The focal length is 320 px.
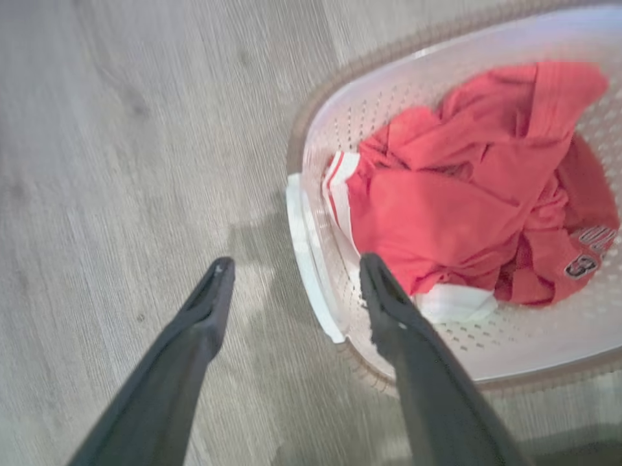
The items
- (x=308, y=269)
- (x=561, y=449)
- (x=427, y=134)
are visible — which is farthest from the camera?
(x=561, y=449)

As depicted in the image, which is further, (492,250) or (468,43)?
(492,250)

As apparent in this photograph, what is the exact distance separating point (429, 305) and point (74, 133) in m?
0.471

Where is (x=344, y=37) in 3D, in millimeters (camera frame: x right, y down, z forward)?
(38, -222, 351)

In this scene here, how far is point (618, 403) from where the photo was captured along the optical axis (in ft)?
1.172

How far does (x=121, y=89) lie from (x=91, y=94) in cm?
4.4

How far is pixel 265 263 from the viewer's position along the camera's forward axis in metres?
0.376

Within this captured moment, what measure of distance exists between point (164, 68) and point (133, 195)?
16.2 centimetres

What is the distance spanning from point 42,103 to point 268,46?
1.021 feet

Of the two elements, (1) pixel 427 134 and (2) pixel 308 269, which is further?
(1) pixel 427 134

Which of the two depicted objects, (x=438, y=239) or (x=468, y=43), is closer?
(x=468, y=43)

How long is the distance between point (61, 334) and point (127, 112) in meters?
0.305

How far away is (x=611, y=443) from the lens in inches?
14.08

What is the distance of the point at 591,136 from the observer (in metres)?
0.282

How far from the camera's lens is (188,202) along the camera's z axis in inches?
15.03

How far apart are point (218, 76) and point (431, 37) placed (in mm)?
254

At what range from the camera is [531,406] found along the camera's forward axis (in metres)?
0.365

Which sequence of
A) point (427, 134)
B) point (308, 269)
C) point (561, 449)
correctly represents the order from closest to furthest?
point (308, 269) → point (427, 134) → point (561, 449)

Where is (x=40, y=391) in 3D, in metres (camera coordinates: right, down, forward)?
(-0.372, 0.219, 0.420)

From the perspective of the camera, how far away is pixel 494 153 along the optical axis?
10.84 inches

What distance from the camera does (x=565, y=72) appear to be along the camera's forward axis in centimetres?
24.2

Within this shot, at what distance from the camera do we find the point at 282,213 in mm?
370

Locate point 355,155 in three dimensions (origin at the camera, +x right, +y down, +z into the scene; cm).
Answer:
(4.2, -7.5, 30.3)
